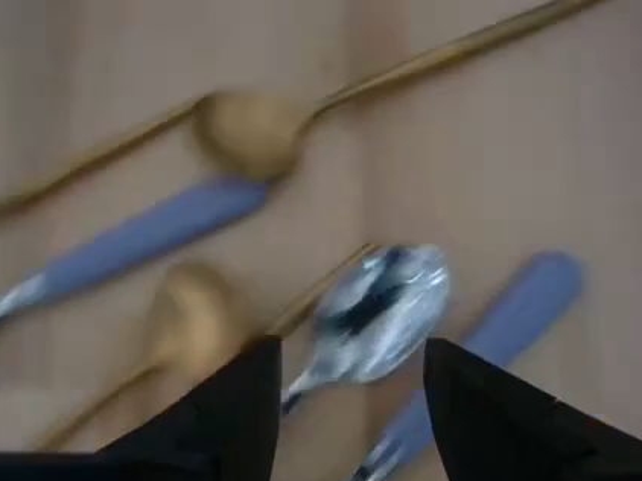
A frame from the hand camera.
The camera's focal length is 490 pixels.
Aligning the fingers with the slim handle at [216, 203], as seen in the wrist camera, takes a vertical move of 0.020 m up.
The camera sees the slim handle at [216, 203] at a depth of 0.177 m.
